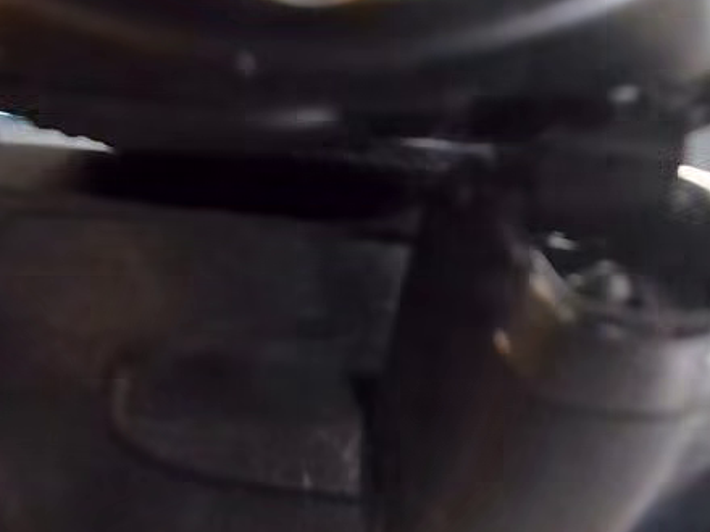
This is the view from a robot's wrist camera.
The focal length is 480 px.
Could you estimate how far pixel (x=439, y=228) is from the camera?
Roughly 6.2 cm
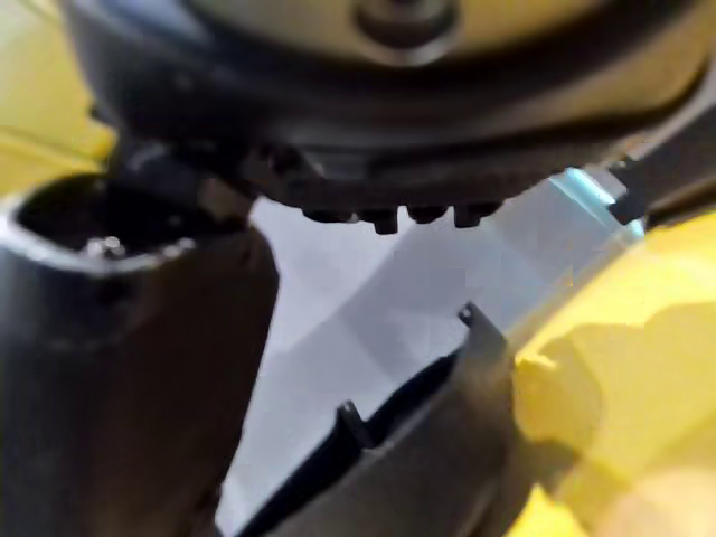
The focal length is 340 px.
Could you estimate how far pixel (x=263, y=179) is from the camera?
Roughly 6.2 cm
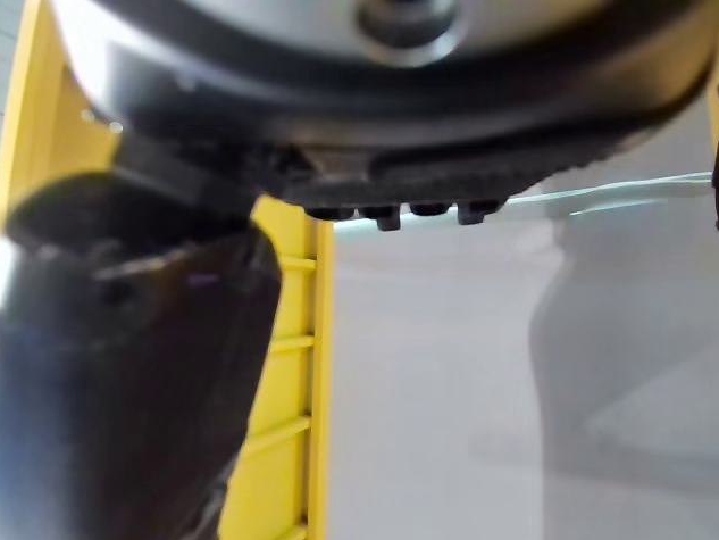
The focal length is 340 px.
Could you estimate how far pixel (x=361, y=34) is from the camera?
Roughly 4.6 cm
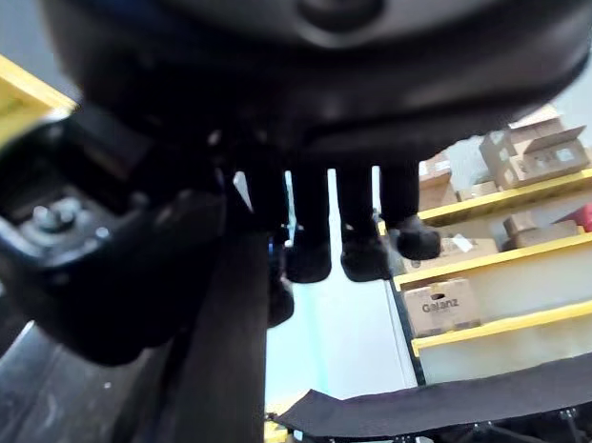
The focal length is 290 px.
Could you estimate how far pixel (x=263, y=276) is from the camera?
Roughly 7.3 cm
